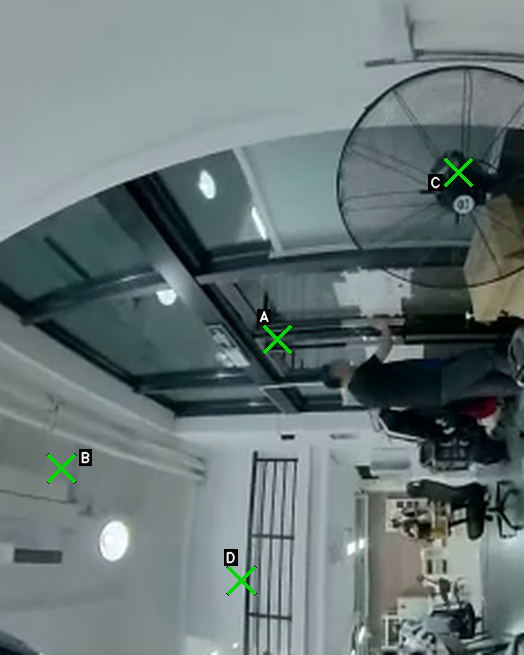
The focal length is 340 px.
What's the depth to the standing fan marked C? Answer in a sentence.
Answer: That's 0.95 metres.
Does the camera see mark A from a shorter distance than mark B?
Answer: yes
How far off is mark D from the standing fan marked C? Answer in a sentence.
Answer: It comes to 5.64 metres.
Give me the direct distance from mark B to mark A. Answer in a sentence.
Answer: I'd say 3.03 metres.
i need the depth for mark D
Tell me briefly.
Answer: 4.39 metres.
